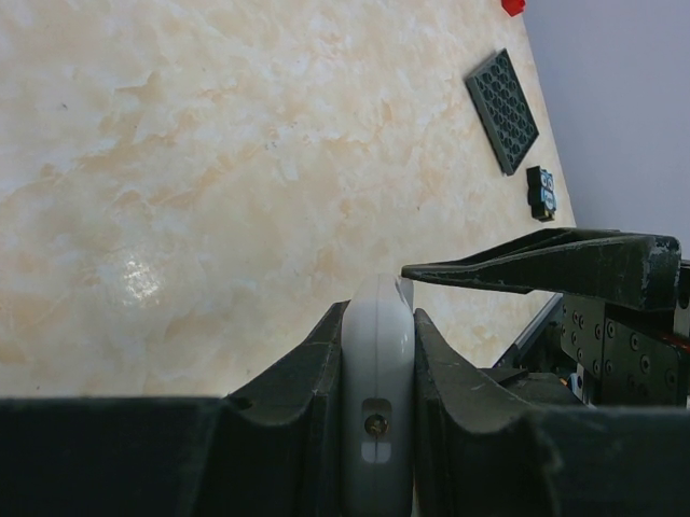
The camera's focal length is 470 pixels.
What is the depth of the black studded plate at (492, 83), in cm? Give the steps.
True size ≈ 13.0 cm
Edges: (484, 62), (523, 158)
Size in pixels = √((523 − 484)² + (158 − 62)²) = 104 px
Depth = focal length × true size / size in pixels = 470 × 13.0 / 104 = 58.8 cm
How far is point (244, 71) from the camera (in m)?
0.304
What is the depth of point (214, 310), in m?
0.265
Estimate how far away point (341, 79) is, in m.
0.375
